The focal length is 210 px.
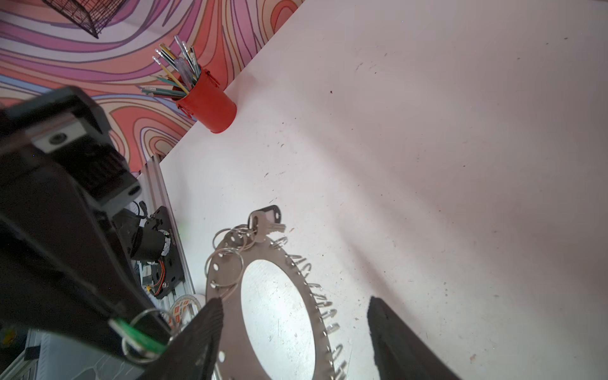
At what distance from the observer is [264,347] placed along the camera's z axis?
1.010ft

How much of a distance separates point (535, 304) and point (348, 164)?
0.824 feet

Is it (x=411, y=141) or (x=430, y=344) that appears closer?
(x=430, y=344)

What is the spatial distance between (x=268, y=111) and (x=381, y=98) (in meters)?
0.24

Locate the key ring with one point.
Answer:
[241, 267]

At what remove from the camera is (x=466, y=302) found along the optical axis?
0.23 m

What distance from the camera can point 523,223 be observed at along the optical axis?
233 millimetres

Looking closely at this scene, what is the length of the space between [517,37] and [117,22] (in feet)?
2.38

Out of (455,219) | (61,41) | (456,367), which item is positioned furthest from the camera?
(61,41)

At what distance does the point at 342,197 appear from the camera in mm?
336

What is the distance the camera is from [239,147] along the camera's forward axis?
19.30 inches

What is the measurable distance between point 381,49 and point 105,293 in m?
0.50

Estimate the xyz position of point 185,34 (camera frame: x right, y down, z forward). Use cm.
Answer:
(-27.0, -36.2, 52.9)

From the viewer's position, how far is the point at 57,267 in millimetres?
79

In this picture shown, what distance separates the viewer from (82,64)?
0.46 meters

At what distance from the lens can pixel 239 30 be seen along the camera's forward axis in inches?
23.17

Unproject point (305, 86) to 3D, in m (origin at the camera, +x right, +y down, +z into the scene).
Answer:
(0.026, -0.210, 0.464)

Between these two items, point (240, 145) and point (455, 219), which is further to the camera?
point (240, 145)

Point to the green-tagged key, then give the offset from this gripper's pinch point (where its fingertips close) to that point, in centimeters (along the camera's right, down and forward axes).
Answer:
(144,338), offset (-6.2, 0.7, -0.7)

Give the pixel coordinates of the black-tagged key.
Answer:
(262, 224)
